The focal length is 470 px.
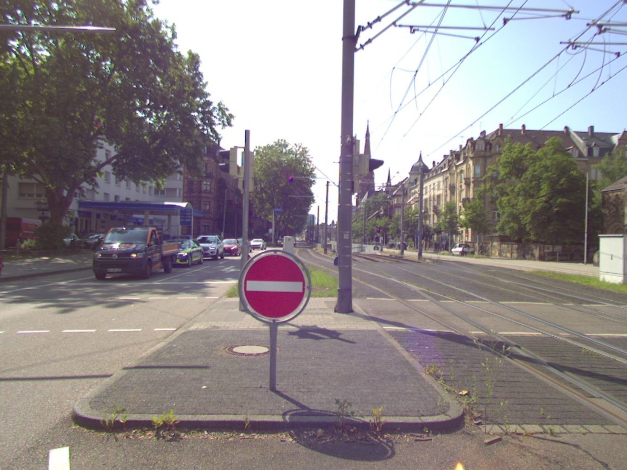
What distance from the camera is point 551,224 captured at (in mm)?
46221

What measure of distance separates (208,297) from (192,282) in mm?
5100

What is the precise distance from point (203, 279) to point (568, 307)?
474 inches

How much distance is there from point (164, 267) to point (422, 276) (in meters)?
10.9

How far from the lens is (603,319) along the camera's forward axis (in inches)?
376

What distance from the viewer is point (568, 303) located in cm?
1214

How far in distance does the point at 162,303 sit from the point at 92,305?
4.85 ft

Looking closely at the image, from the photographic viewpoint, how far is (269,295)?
1192cm

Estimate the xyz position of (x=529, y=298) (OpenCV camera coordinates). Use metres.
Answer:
(5.76, 1.65, 12.74)

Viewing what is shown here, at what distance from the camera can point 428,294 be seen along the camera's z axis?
13343 millimetres

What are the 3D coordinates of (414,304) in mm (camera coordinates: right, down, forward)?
(2350, 1569, 11103)

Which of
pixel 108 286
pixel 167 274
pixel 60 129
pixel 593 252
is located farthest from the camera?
pixel 593 252

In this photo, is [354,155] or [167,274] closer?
[354,155]

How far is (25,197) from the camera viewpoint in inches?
2028

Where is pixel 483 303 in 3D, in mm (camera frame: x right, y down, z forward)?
(4126, 1616, 11598)

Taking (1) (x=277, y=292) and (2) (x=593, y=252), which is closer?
(1) (x=277, y=292)

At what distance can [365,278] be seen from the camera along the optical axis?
18923mm

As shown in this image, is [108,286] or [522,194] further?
[522,194]

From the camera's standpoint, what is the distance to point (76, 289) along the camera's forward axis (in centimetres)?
1405

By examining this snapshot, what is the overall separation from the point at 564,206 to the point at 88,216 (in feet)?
172

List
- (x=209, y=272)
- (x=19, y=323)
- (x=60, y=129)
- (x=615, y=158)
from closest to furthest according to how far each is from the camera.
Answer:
(x=19, y=323), (x=209, y=272), (x=60, y=129), (x=615, y=158)

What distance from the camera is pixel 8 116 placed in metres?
25.7

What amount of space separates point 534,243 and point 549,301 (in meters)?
44.1
